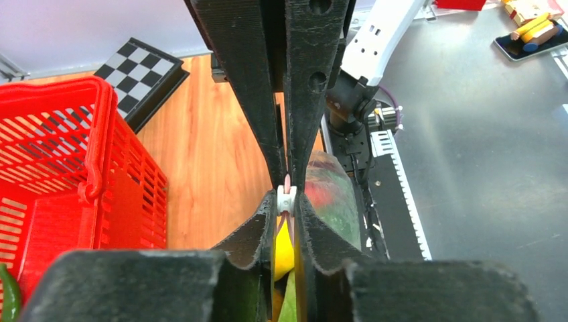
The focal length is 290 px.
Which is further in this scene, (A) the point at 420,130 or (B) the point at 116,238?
(A) the point at 420,130

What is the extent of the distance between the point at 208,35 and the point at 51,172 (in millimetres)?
527

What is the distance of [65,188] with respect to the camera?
515 millimetres

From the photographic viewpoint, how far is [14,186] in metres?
0.483

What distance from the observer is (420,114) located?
562 millimetres

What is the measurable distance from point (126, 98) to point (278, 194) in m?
0.561

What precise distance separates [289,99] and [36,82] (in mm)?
848

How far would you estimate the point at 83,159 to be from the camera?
1.487ft

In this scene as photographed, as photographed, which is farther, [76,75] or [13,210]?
[76,75]

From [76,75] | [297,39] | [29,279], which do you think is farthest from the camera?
[76,75]

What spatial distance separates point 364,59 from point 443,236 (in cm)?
30.8

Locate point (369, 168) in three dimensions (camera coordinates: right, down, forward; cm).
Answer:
(14.2, 0.9, 51.2)

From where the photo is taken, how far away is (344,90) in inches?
16.95

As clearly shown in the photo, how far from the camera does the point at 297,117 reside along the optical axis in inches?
5.07

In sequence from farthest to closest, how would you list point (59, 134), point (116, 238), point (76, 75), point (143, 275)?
1. point (76, 75)
2. point (59, 134)
3. point (116, 238)
4. point (143, 275)

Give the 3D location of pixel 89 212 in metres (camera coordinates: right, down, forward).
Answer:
(-0.192, 0.047, 0.275)

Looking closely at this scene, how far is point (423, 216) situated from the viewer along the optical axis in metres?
0.482

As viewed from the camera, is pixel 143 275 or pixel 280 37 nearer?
pixel 143 275

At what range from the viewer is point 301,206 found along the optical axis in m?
0.121

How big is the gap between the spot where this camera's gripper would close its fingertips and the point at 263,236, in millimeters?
61

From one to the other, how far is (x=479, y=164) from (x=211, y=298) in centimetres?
59.4

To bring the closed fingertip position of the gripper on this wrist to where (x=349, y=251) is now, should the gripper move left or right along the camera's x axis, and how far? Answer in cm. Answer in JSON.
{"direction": "right", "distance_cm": 1.8}

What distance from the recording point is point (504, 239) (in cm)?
45.9

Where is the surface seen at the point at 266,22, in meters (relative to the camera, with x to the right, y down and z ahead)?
(-0.008, -0.051, 0.105)

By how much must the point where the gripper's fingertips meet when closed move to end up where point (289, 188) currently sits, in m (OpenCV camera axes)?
(0.001, -0.005, -0.002)

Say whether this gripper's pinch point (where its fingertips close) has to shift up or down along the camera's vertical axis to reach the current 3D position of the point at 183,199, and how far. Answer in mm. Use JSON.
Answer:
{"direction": "down", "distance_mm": 47}

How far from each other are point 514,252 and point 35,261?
0.783 m
